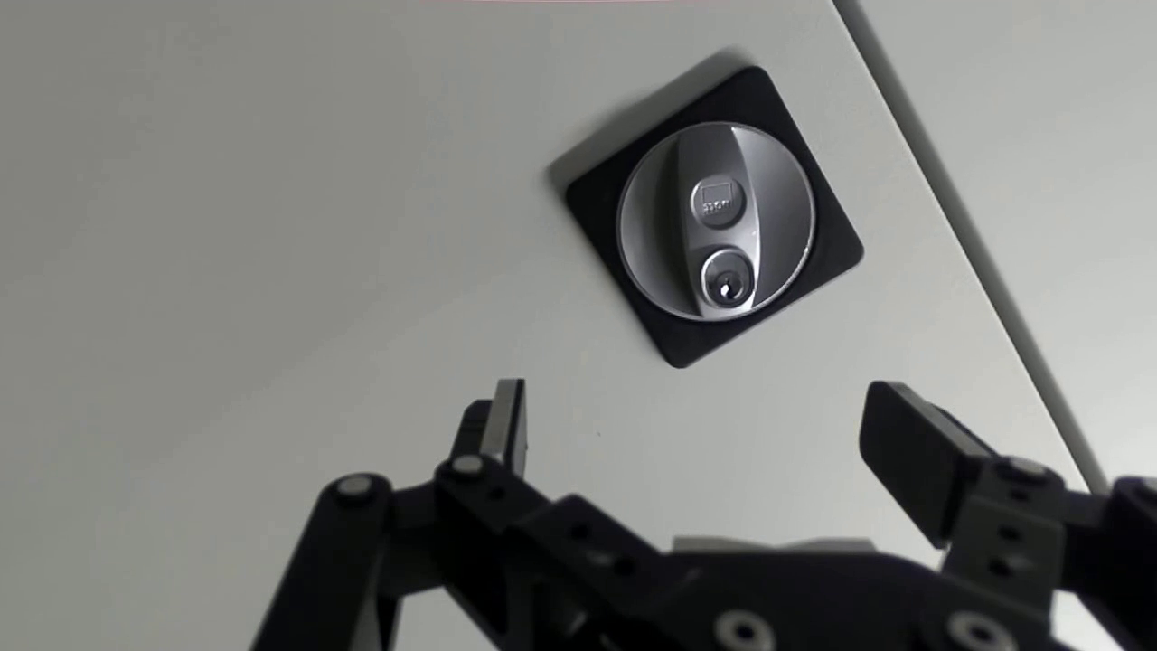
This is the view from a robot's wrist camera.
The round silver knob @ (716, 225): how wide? 0.074m
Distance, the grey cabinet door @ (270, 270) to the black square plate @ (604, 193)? 0.135m
